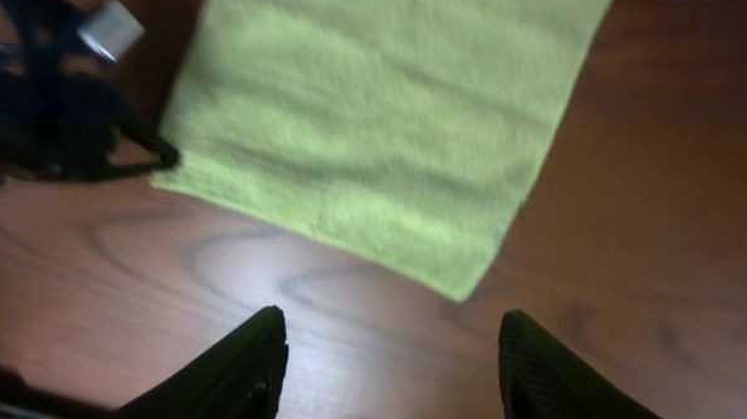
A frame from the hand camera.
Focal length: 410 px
(1) Which way should the gripper drift, right or left, to bump into the small white tag seen at column 112, row 31?
Solution: left
(2) The small white tag seen at column 112, row 31 never gets reached by a sideways scan starting at the image centre if the scan goes which way, left or right?
Solution: right
